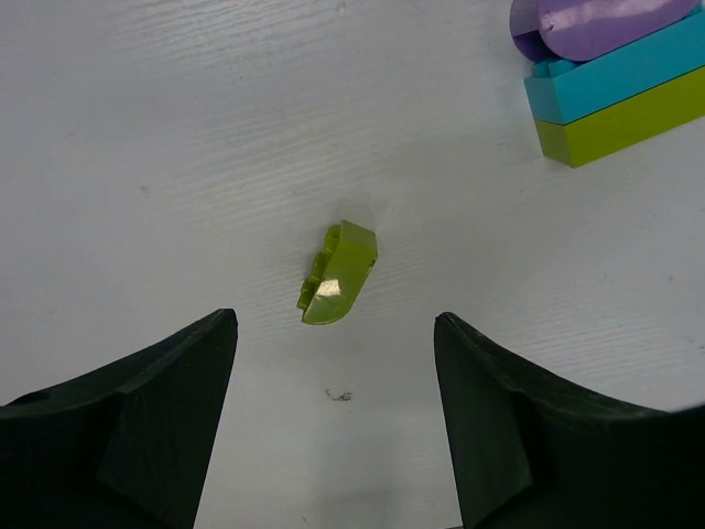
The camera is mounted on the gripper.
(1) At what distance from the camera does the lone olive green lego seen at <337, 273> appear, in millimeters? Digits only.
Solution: 198
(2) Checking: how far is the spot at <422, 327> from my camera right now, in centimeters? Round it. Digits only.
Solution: 25
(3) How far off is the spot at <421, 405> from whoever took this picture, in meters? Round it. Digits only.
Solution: 0.27
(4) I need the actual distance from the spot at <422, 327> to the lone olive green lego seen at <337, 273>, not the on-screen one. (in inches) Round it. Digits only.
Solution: 3
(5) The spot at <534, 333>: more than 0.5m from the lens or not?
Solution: no
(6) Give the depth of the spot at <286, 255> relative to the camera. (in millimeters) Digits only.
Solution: 229
